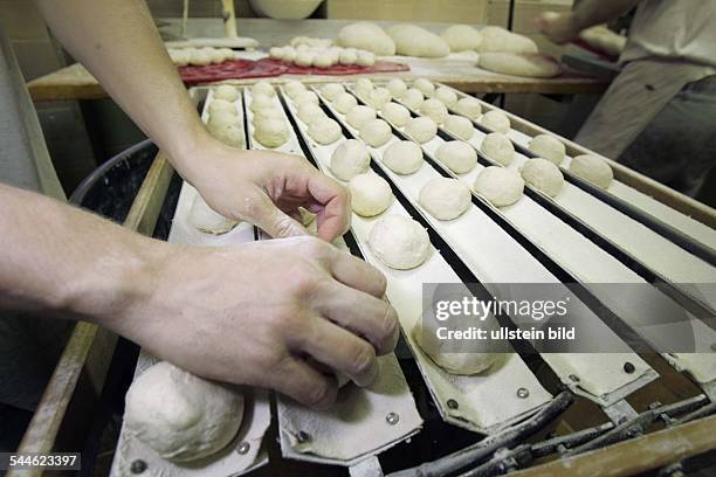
Input: Camera-to-round white dough piece located at [181, 413] range? I need it in millimeters. Digits only.
Output: 250
Input: So how far away from us is the surface at [465, 359] in this picture? I need it in millimeters. Digits only.
Output: 304
Input: Is the surface at [12, 236] further back in the scene than the surface at [566, 327]? Reply YES or NO.
Output: NO
Input: I need the actual distance from the surface at [52, 276] to the round white dough piece located at [181, 413], not the on-screen one. I need it in millimeters. Digits only.
Output: 95
